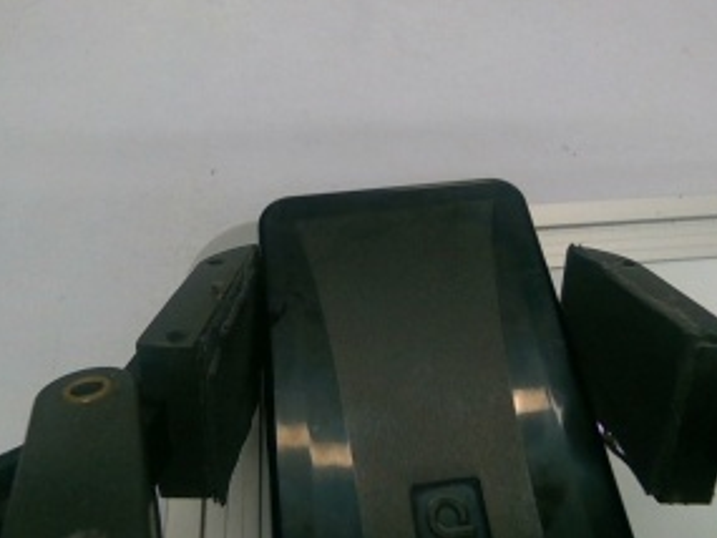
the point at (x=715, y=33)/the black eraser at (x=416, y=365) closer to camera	The black eraser at (x=416, y=365).
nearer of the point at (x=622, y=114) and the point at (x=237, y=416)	The point at (x=237, y=416).
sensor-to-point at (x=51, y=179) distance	15 cm.
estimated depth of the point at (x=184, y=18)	19 cm.
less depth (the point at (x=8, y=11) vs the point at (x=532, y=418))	The point at (x=532, y=418).
